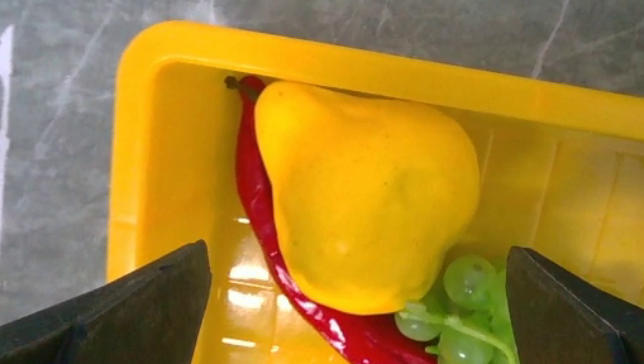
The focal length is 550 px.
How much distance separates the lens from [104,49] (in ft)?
0.76

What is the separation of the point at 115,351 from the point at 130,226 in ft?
0.27

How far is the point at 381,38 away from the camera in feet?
0.71

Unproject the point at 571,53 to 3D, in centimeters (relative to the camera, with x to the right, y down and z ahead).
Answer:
(9.8, -5.0, 20.6)

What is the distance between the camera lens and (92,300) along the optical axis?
0.348 feet

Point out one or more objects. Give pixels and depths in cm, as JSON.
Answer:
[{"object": "lemon", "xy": [365, 197], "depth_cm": 16.5}, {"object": "chili pepper", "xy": [371, 353], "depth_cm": 21.0}]

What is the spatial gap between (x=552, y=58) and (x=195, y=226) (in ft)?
0.50

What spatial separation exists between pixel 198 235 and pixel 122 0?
0.322 ft

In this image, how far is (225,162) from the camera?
0.737 feet

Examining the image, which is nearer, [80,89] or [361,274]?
[361,274]

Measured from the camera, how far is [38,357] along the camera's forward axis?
0.261 feet

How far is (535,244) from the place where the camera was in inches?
8.74

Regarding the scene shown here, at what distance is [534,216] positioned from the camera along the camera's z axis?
0.22 metres

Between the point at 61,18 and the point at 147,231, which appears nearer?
the point at 147,231

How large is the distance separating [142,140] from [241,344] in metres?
0.12

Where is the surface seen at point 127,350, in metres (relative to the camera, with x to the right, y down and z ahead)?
(-0.035, 0.031, 0.104)

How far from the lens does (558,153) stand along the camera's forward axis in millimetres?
213

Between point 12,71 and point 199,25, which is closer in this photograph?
point 199,25
